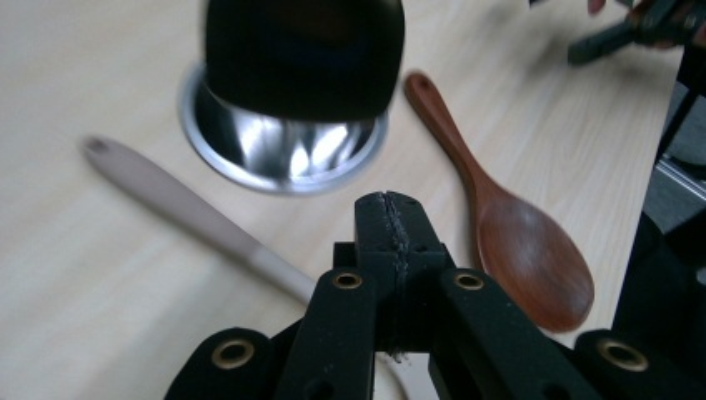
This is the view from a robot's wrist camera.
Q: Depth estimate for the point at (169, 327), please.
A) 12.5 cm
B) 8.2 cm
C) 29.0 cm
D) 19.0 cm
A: D
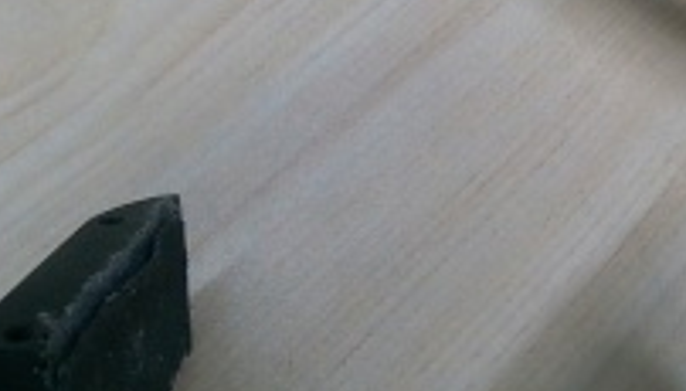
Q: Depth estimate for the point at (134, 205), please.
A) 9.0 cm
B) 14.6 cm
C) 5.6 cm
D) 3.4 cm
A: A
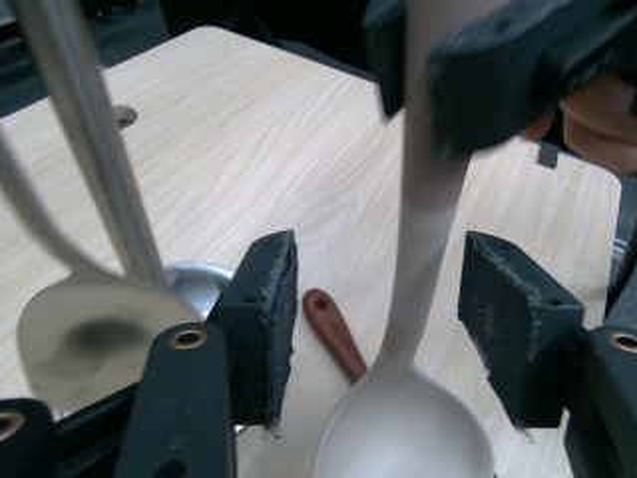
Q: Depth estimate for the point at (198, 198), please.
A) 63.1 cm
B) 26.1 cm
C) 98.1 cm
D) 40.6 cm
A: D
